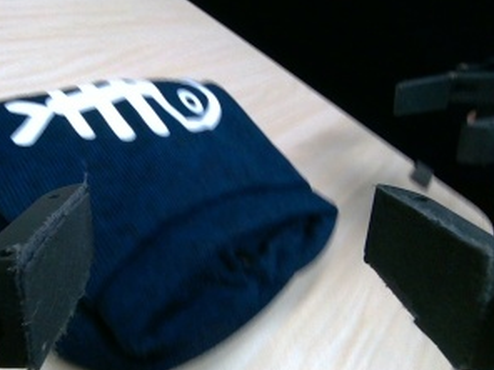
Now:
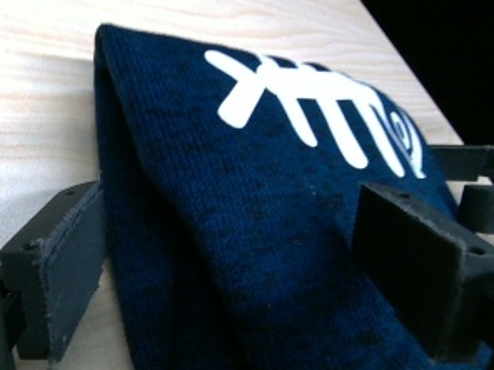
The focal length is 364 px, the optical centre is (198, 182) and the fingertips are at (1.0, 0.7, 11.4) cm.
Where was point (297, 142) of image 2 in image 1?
[79, 140]
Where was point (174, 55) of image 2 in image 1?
out of view
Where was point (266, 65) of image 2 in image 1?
[54, 97]
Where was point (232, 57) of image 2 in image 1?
[28, 100]
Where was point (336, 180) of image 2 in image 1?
[109, 153]
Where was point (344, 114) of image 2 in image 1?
[118, 108]
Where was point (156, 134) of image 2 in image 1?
out of view
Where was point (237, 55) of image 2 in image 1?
[32, 98]
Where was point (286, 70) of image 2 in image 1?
[71, 95]
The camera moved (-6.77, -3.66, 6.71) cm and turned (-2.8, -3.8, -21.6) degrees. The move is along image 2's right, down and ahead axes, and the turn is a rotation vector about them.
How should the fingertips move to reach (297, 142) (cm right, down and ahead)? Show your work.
Same point in image 1: (79, 140)
Lens distortion: small
Without the rotation = (79, 140) rotated by (2.8, 3.8, 21.6) degrees = (130, 87)
Parallax in x = 130 - 297 = -167 px
Pixels from centre = 130 - 198 = -68 px
Depth = (focal length × move right - pixels from centre × move ahead) / parallax = (364 × (-6.77) - (-68) × 6.71) / (-167) = (-2464.28 - (-456.28)) / (-167) = -2008 / (-167) = 12.0 cm
Right of the camera = (x - centre x) × depth / focal length = (297 - 198) × 12.0 / 364 = 3.3 cm
Down from the camera = (y - centre y) × depth / focal length = (142 - 182) × 12.0 / 364 = -1.3 cm
From the fingertips = (right, down, depth) - fingertips = (3.3, -1.3, 12.0) - (1.0, 0.7, 11.4) = (2.3, -2.0, 0.6) cm
Between the fingers? maybe
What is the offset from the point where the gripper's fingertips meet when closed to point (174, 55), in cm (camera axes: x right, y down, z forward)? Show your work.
Same point in image 1: out of view, so can't triangulate
Depth by eye ≈ 11.8 cm
Right of the camera = (x - centre x) × depth / focal length = (174 - 198) × 11.8 / 364 = -0.8 cm
Down from the camera = (y - centre y) × depth / focal length = (55 - 182) × 11.8 / 364 = -4.1 cm
From the fingertips = (right, down, depth) - fingertips = (-0.8, -4.1, 11.8) - (1.0, 0.7, 11.4) = (-1.8, -4.8, 0.4) cm
Between the fingers? no
